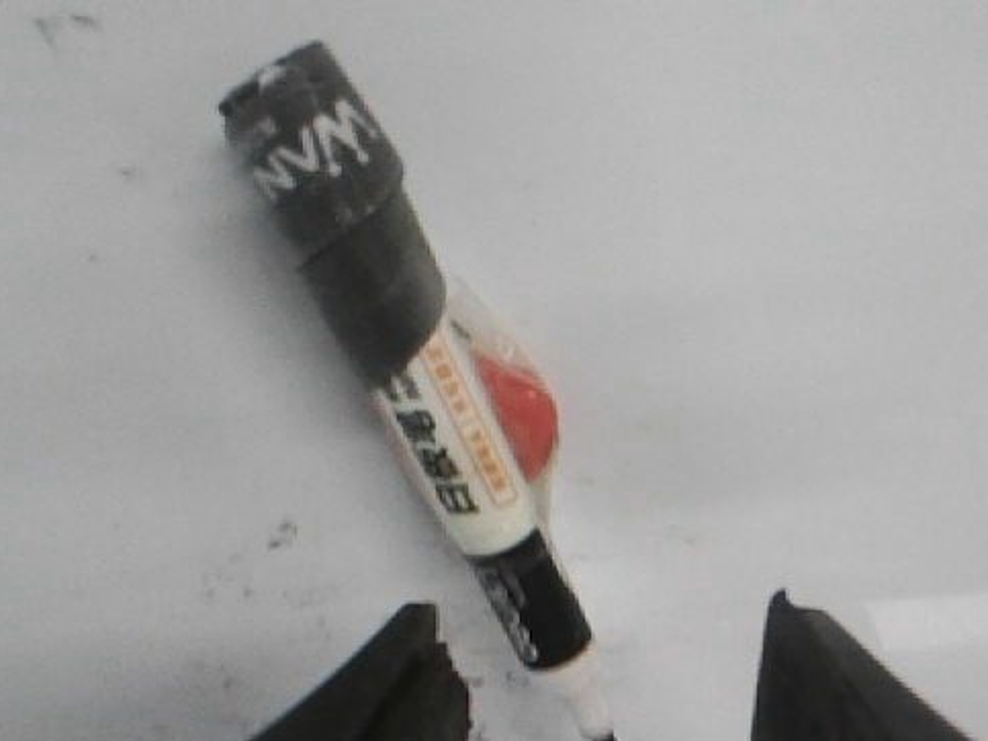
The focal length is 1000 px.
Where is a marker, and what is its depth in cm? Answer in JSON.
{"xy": [324, 164], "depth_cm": 13.5}
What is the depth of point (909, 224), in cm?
17.2
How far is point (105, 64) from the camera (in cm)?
15.3
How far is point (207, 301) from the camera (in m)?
0.172
